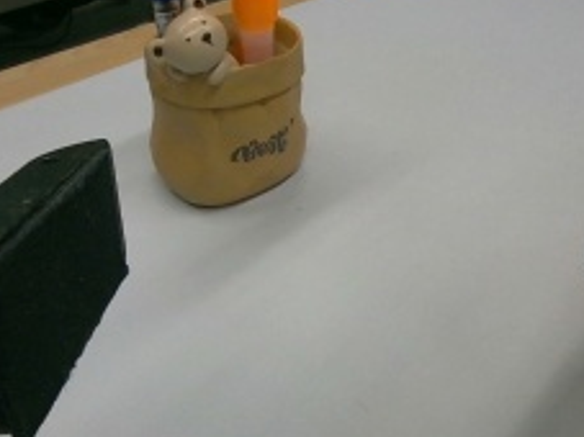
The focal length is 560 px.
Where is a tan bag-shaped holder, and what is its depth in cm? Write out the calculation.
Position in the image: (227, 132)
Endpoints: (154, 115), (300, 110)
Size in the image = √((300 - 154)² + (115 - 110)²) = 146 px
True size ≈ 7.4 cm
Depth = focal length · true size / size in the image = 560 · 7.4 / 146 = 28.4 cm
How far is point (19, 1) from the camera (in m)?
1.612
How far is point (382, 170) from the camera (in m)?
0.324
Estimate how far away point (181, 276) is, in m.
0.259
